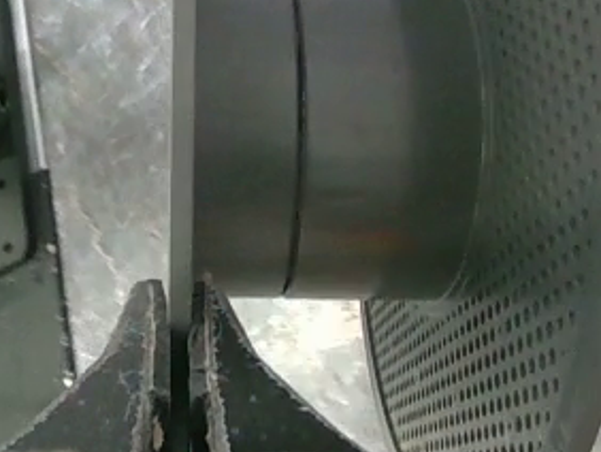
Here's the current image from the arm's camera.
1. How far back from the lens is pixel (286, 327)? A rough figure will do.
About 374 millimeters
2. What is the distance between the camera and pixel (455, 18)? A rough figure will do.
About 184 millimeters
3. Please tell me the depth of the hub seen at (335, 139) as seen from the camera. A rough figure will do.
About 177 millimeters
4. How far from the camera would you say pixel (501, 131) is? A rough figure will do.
About 167 millimeters
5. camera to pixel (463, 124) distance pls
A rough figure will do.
About 178 millimeters
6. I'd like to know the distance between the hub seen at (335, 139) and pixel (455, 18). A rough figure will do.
About 38 millimeters
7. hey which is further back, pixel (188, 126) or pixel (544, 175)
Pixel (544, 175)
